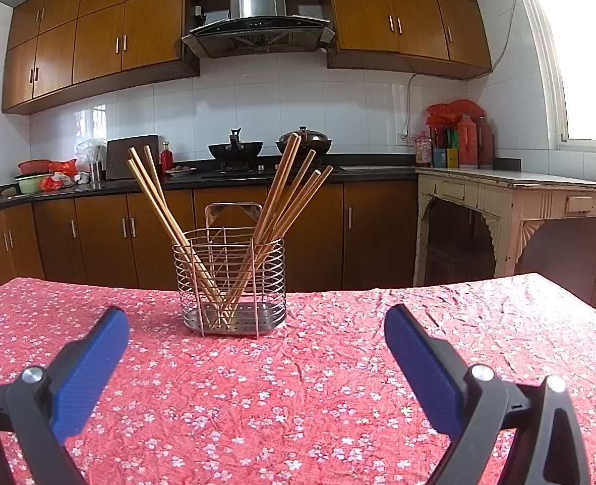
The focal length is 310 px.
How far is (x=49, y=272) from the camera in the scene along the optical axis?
1570 mm

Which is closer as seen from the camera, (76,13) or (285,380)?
(285,380)

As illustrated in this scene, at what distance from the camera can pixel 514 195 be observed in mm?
751

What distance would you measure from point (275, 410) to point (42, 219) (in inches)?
79.33

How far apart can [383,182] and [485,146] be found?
0.90 metres

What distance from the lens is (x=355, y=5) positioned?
4.758ft

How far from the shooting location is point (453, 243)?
140.9 cm

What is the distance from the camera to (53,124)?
1839mm

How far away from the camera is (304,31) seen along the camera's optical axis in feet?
4.90

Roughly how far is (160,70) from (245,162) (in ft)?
2.77

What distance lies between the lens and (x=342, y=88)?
193.8 cm

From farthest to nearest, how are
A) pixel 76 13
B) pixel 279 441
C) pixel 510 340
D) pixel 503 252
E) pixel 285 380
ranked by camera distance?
pixel 76 13 → pixel 503 252 → pixel 510 340 → pixel 285 380 → pixel 279 441

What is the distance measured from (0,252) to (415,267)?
2.36 metres

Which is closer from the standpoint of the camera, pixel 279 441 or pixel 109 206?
pixel 279 441

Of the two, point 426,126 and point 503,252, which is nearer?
point 503,252

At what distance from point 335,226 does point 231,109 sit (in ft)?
3.58

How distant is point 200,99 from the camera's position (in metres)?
1.90

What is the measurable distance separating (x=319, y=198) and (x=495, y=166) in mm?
1327

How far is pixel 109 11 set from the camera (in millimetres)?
1328

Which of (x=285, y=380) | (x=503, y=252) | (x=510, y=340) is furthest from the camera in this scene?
(x=503, y=252)

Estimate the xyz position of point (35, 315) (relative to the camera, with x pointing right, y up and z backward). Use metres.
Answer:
(-0.450, -0.140, -0.386)

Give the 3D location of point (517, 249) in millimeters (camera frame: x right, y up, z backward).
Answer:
(697, -34, -801)

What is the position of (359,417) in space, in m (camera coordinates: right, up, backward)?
(0.064, -0.169, -0.263)
